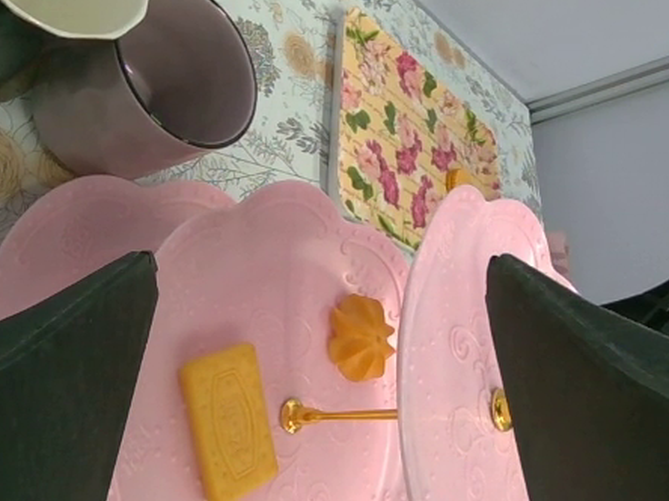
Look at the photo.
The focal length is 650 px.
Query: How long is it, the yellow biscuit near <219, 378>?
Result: About 5.5 cm.
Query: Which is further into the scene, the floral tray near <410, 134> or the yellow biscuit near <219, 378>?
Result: The floral tray.
